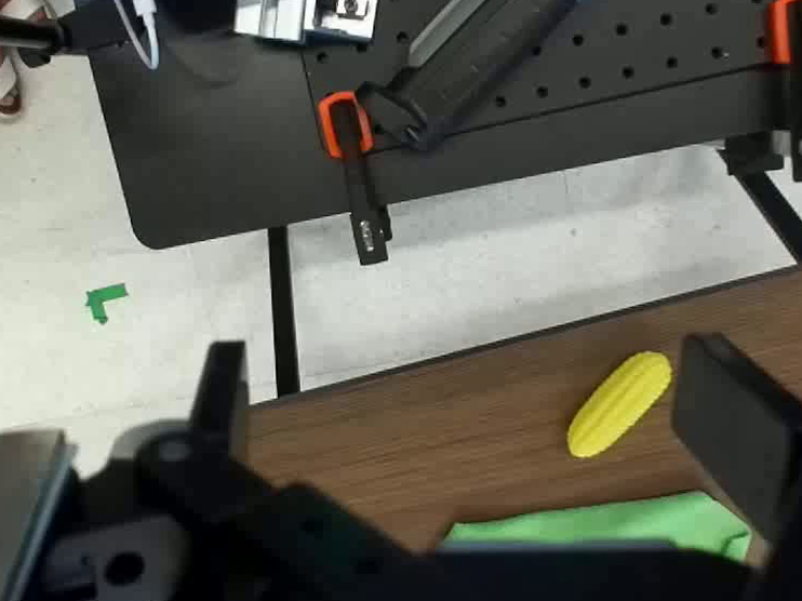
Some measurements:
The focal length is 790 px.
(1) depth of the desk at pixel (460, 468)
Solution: 61.7 cm.
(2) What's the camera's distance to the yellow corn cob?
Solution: 58.7 cm.
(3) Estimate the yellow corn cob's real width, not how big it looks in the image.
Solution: 4.0 cm.
